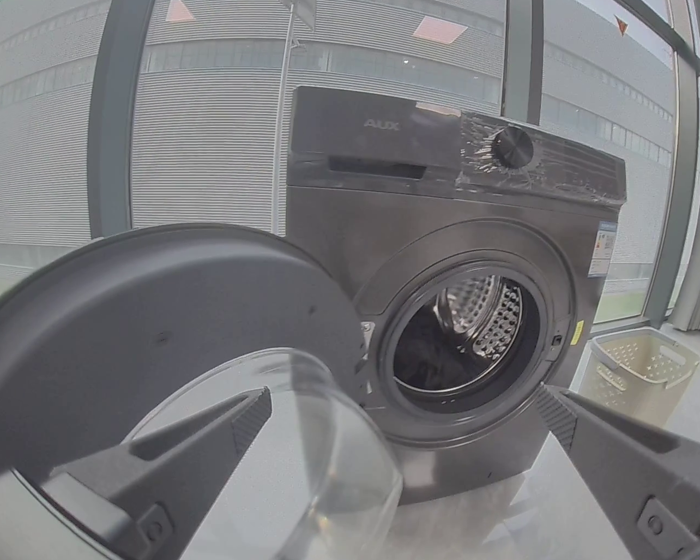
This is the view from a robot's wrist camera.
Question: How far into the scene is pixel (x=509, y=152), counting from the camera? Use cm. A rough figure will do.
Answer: That's 31 cm.

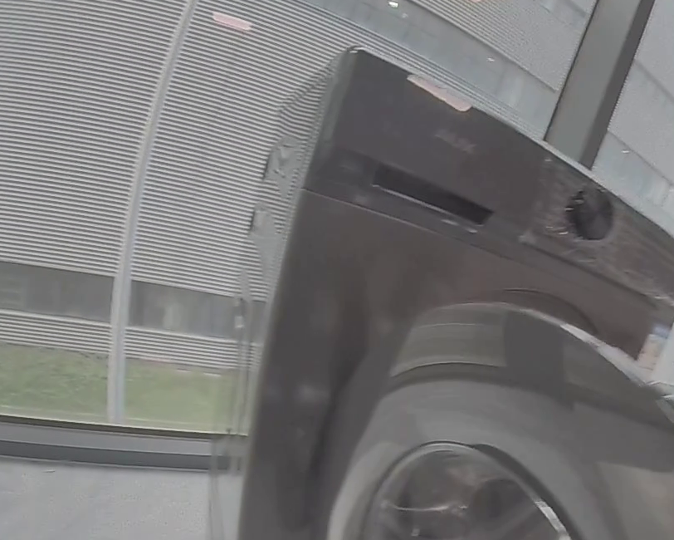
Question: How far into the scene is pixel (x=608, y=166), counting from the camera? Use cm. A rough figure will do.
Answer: That's 114 cm.

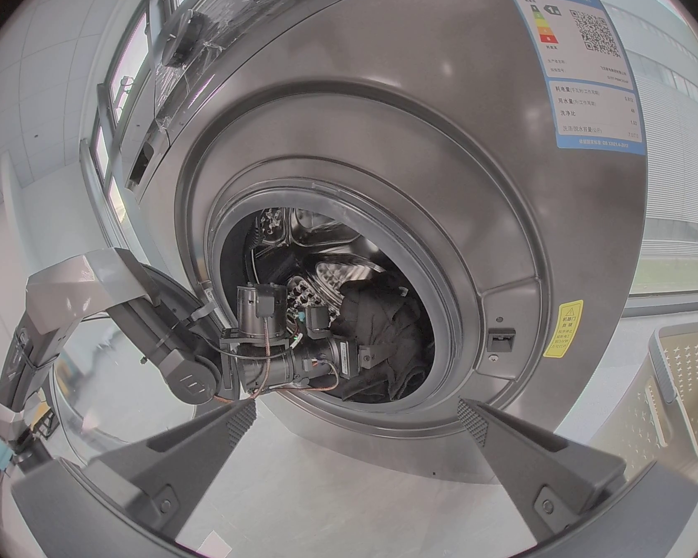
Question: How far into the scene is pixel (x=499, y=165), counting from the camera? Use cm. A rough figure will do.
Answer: That's 9 cm.

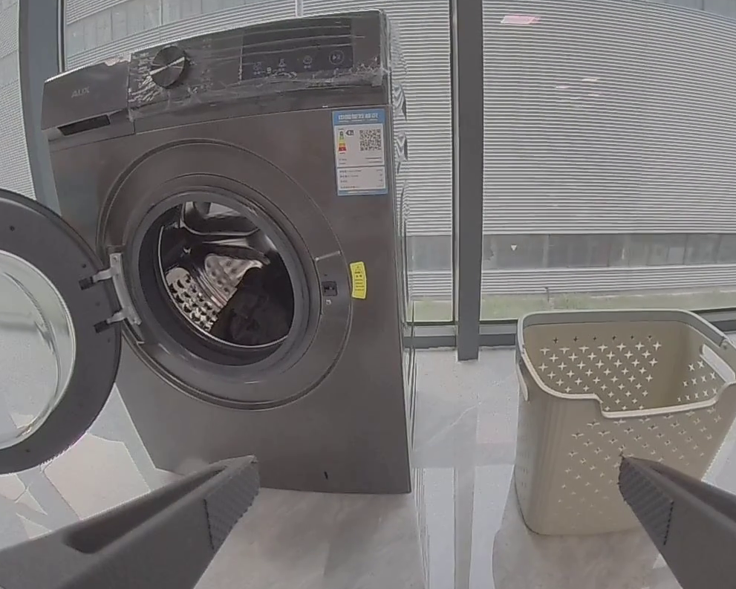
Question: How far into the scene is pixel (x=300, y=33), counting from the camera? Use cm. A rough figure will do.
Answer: That's 42 cm.

